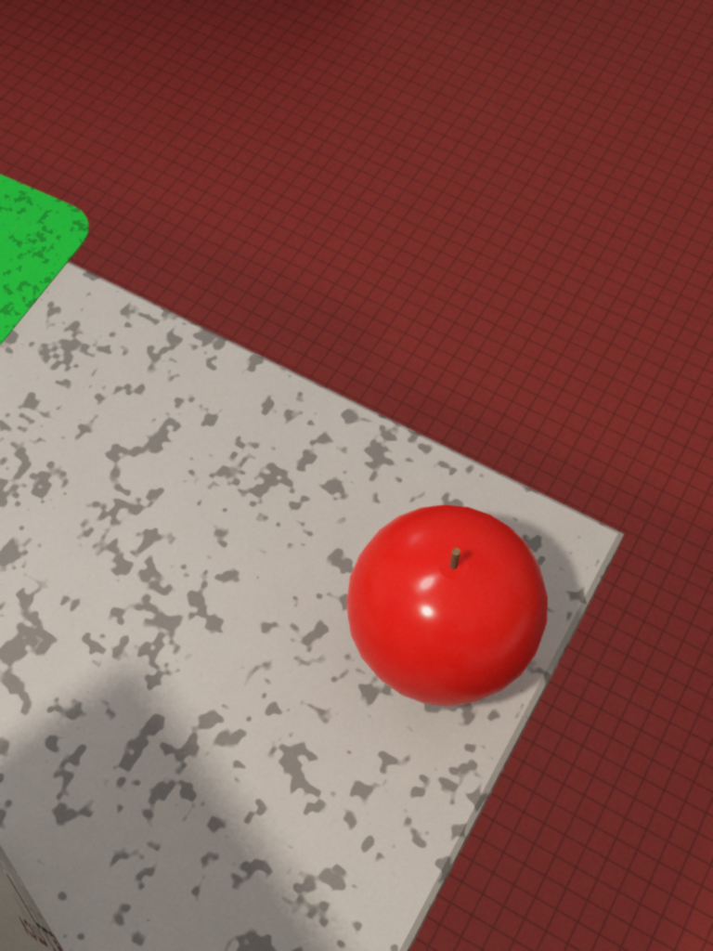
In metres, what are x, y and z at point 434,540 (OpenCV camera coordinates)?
(0.024, 0.020, 0.369)

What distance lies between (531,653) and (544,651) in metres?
0.040

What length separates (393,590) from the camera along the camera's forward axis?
36.5cm

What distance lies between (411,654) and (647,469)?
4.024 ft

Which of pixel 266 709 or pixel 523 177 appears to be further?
pixel 523 177

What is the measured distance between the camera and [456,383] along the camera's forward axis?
1.597 m

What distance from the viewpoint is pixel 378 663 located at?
0.373 metres

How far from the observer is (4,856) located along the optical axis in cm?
37.1

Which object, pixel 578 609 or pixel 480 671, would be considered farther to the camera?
pixel 578 609

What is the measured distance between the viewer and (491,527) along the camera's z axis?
37.6cm

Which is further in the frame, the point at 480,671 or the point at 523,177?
the point at 523,177

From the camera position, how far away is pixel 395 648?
365 mm

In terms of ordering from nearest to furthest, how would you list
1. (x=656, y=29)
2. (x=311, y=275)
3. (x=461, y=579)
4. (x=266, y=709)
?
1. (x=461, y=579)
2. (x=266, y=709)
3. (x=311, y=275)
4. (x=656, y=29)

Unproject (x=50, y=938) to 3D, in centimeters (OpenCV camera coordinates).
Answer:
(-9.1, 13.7, 35.5)

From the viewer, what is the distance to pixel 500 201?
5.745 ft

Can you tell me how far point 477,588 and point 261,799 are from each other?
102 mm

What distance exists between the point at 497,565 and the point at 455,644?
28mm

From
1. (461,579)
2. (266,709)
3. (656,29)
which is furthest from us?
(656,29)

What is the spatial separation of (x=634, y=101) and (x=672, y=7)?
0.749ft

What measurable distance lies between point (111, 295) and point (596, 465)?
1.128 metres

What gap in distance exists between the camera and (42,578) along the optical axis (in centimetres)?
42.6

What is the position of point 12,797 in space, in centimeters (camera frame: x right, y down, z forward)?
(-11.2, 10.5, 38.9)

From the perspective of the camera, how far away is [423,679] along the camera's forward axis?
366mm
